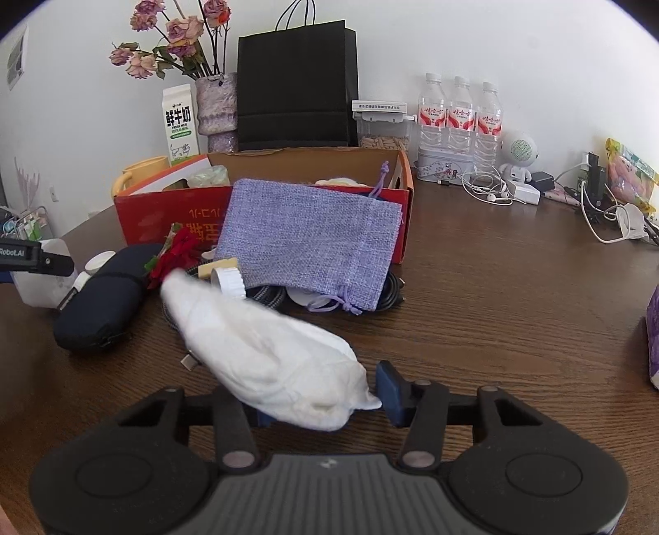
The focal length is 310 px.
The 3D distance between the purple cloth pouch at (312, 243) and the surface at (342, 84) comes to 45.5 centimeters.
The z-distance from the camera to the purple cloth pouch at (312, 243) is 22.7 centimeters.
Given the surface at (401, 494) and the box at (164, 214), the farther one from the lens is the box at (164, 214).
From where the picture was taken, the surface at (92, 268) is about 25.8 centimeters away.
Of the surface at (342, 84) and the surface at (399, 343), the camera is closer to the surface at (399, 343).
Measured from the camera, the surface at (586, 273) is 27.0 centimeters away.
